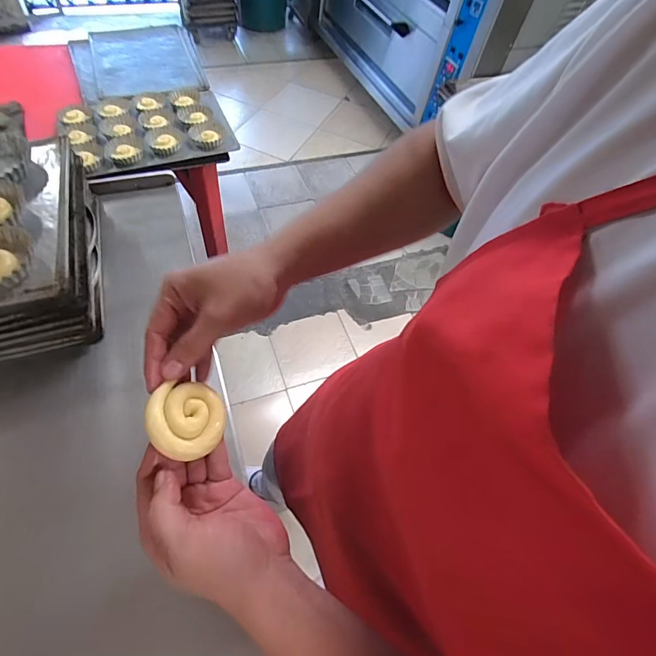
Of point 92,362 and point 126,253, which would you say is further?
point 126,253

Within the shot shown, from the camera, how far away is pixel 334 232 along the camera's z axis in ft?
1.172

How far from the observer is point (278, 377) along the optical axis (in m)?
1.494

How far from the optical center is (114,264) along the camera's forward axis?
0.661 meters

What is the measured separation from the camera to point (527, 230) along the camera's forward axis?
212mm

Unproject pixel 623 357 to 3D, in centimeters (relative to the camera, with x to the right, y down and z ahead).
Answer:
(11.4, 1.0, 17.2)

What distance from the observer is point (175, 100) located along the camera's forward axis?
115.0cm

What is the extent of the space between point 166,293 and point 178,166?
88.4cm

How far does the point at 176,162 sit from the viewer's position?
103.8 cm

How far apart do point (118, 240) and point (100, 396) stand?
0.302m

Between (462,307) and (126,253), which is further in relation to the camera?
(126,253)

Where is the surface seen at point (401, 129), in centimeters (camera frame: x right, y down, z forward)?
(46.7, -128.5, 256.6)

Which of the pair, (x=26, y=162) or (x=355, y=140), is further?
(x=355, y=140)

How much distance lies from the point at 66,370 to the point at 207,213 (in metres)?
0.936

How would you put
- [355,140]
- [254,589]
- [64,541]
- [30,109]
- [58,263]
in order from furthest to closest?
[355,140] > [30,109] > [64,541] > [58,263] > [254,589]

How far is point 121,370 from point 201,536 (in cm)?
35.8

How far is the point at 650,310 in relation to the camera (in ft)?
0.547

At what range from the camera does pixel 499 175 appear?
0.842 ft

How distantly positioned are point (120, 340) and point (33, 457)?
7.51 inches

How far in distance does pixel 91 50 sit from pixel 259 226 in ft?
3.077

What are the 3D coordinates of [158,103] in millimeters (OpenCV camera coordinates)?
(-515, -684, 1145)

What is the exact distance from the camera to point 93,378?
55.7 cm

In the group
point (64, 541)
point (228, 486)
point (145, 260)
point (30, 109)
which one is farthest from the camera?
point (30, 109)
